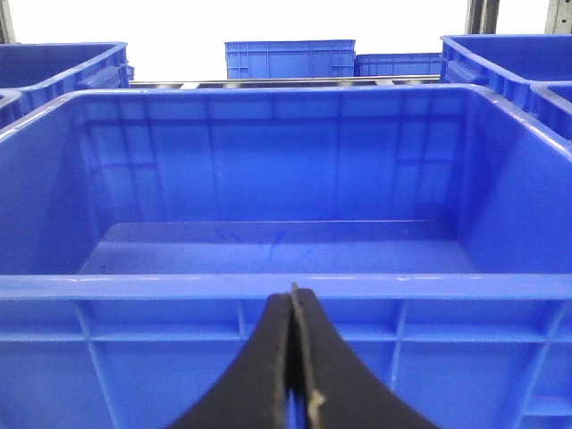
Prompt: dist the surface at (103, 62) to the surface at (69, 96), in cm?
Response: 23.1

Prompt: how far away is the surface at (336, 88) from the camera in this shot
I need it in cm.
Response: 45.9

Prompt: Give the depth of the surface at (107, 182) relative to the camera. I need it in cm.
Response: 50.1

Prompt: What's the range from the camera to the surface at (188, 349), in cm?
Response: 20.7

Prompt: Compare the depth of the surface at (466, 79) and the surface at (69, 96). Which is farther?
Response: surface at (466, 79)

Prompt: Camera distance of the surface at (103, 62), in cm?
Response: 65.3

